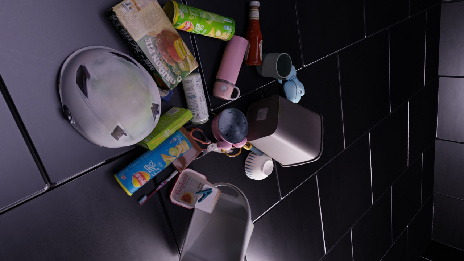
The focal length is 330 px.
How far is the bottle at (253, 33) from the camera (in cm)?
110.4
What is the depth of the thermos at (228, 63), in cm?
105.6
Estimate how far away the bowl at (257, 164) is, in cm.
123.5
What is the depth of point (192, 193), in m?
0.956
